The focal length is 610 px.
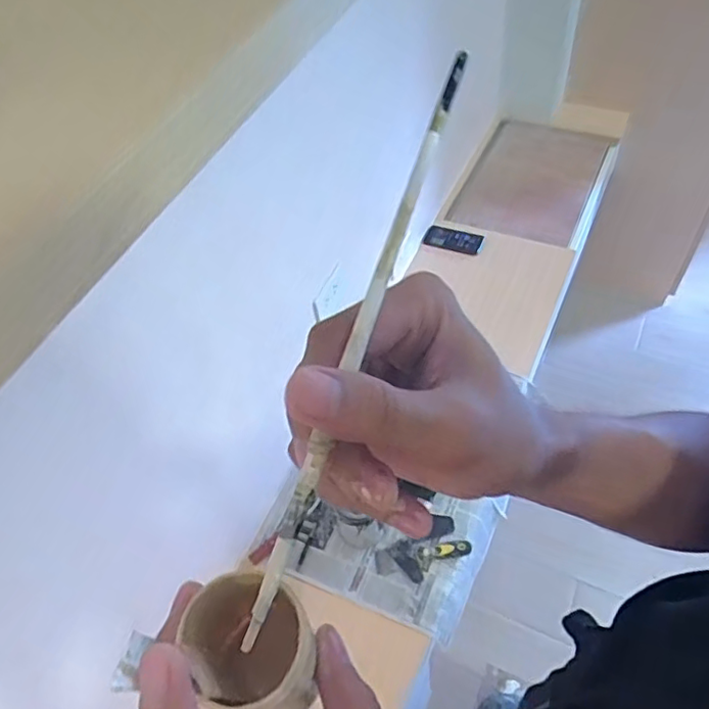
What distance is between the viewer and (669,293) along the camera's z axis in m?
2.376

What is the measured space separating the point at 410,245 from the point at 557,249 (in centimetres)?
40.4

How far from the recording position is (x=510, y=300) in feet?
6.652

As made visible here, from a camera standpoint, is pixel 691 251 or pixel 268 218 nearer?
pixel 268 218

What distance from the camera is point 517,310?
2.054m

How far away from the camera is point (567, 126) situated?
77.34 inches

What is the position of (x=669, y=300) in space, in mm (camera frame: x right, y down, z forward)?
(1223, -208, 2381)

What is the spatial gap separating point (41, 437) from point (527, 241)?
4.268 ft

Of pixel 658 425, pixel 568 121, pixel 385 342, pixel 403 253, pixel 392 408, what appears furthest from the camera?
pixel 568 121

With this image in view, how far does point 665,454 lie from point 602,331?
214.9 cm

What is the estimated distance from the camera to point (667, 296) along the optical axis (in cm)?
237.9

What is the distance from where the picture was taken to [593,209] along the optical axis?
6.081 feet

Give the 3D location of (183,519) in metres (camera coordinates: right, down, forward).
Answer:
(-0.291, 0.281, 1.045)

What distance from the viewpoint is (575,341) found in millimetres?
2311

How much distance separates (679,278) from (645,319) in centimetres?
19.8

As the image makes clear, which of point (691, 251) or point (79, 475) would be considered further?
point (691, 251)

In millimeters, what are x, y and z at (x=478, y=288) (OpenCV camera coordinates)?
(409, -217, 2022)

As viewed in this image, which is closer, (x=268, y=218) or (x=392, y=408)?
(x=392, y=408)

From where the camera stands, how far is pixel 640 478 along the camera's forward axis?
309 millimetres

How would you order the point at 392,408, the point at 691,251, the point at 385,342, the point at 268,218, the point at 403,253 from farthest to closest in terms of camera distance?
the point at 691,251 → the point at 403,253 → the point at 268,218 → the point at 385,342 → the point at 392,408

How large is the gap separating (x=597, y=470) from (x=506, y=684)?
1196 mm

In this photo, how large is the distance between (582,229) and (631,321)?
677 millimetres

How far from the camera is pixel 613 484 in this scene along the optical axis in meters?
0.300
